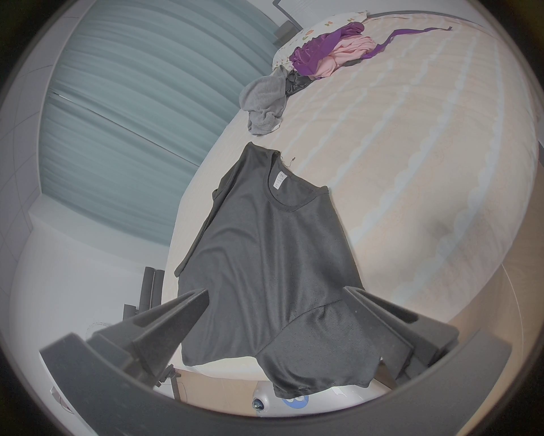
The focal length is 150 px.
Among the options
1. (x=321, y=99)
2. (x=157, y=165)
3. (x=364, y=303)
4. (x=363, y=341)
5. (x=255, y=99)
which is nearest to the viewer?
(x=364, y=303)

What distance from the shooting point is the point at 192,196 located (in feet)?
2.924

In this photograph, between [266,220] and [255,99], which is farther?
[255,99]

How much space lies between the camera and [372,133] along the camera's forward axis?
164mm

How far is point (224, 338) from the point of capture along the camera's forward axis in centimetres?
22.3

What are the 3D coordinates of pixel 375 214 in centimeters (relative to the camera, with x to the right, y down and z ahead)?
(11.1, -0.4, 13.7)

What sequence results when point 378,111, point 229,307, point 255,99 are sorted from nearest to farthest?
point 378,111, point 229,307, point 255,99

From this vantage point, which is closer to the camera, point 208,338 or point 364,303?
point 364,303

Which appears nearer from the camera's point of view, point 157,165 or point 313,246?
point 313,246

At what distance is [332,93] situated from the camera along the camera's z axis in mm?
254

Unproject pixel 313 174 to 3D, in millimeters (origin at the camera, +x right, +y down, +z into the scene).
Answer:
(66, -69, 222)

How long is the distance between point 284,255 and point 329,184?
117mm

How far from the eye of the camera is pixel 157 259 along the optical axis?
2.014 m

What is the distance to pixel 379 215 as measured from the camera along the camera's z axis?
5.25 inches

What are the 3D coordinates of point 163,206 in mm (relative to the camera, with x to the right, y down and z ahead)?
(-1486, -166, 1740)

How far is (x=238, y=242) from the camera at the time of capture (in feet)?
0.978

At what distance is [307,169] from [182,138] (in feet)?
5.320

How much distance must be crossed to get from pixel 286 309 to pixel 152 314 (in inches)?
6.05

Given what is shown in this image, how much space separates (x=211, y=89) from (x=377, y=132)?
1571 mm

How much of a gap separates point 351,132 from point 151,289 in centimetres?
264.8

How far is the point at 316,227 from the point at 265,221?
0.320ft

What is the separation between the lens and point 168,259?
882 mm

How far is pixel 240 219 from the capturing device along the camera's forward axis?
0.325 metres
